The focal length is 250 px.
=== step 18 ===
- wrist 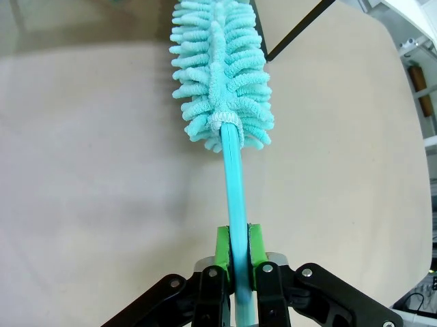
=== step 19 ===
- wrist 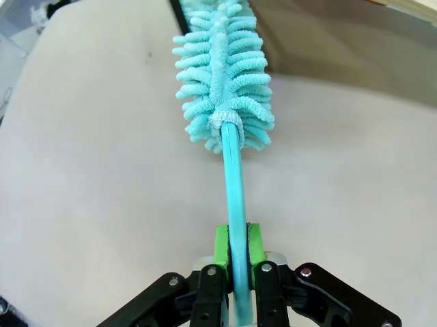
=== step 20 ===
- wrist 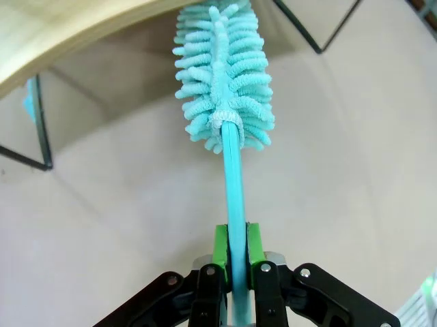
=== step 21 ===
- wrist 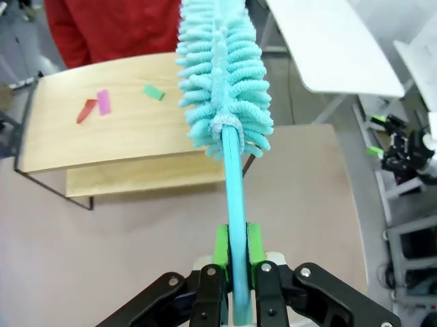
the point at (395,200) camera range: 170.7 centimeters
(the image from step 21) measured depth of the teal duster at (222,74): 14.1 centimeters
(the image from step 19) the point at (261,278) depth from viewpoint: 9.6 centimeters
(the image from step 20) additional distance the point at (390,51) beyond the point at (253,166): 6.4 centimeters
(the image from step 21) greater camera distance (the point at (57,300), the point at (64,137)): the point at (57,300)
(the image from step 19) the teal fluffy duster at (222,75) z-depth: 14.0 centimeters
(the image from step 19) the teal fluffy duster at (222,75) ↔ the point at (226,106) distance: 1.9 centimeters
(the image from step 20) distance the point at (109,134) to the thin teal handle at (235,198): 20.5 centimeters
